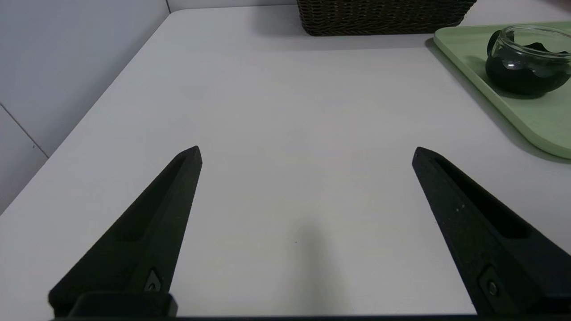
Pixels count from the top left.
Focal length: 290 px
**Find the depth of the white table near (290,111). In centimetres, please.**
30.5 centimetres

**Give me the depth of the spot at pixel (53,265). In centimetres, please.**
19.1 centimetres

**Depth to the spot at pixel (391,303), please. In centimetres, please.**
16.6 centimetres

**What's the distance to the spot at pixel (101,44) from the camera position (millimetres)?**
375 millimetres

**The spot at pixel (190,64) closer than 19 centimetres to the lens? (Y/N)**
N

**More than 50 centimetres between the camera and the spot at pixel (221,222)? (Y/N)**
N

